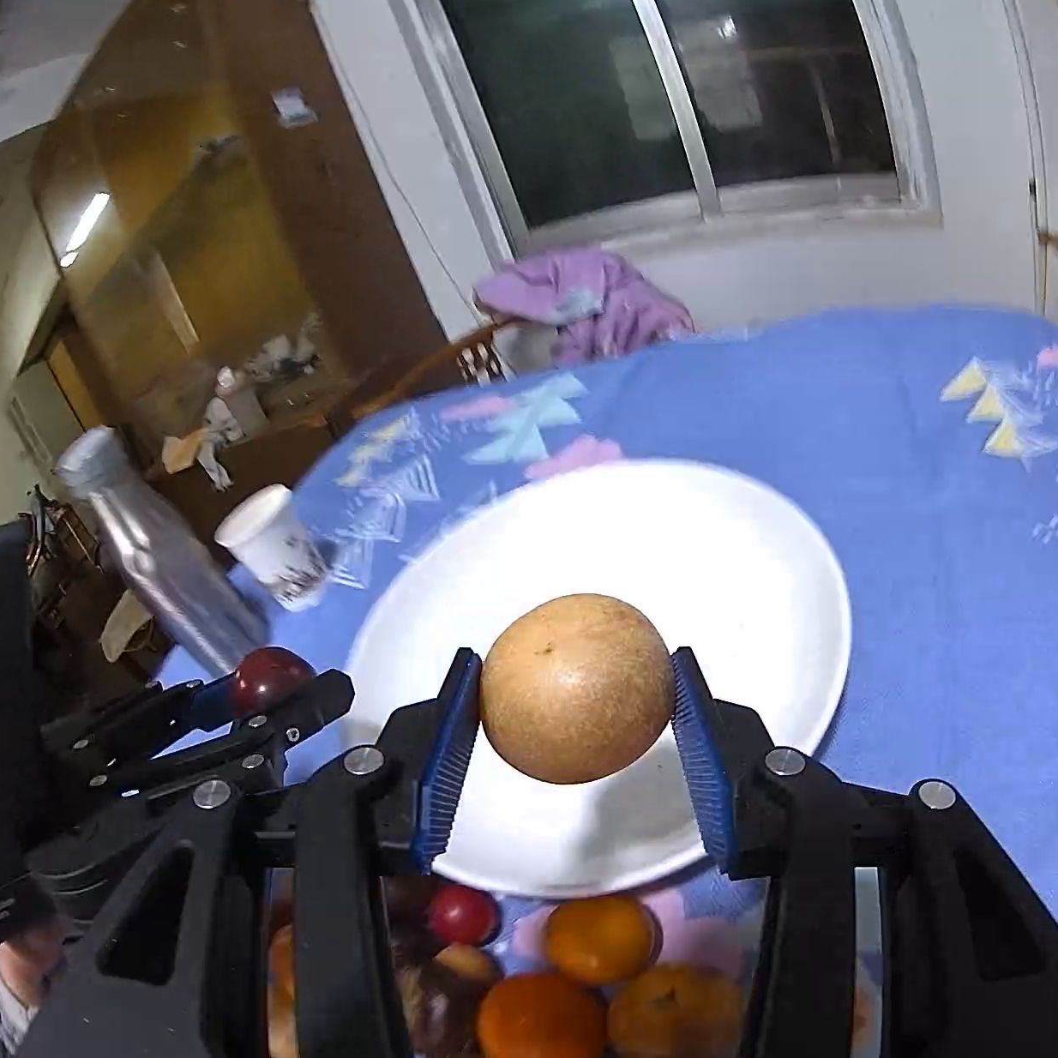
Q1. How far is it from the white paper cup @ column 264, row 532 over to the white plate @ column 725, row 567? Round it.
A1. From the white paper cup @ column 264, row 532 to the white plate @ column 725, row 567 it is 0.32 m.

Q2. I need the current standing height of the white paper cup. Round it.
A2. In this pose, the height of the white paper cup is 0.08 m.

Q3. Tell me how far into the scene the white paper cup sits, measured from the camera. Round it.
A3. The estimated depth of the white paper cup from the camera is 0.35 m.

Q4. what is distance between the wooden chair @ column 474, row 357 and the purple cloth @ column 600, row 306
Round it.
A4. The actual distance between the wooden chair @ column 474, row 357 and the purple cloth @ column 600, row 306 is close to 0.33 m.

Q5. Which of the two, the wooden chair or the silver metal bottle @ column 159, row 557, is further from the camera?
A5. Checking the wooden chair against the silver metal bottle @ column 159, row 557, the farther from the camera turns out to be the wooden chair.

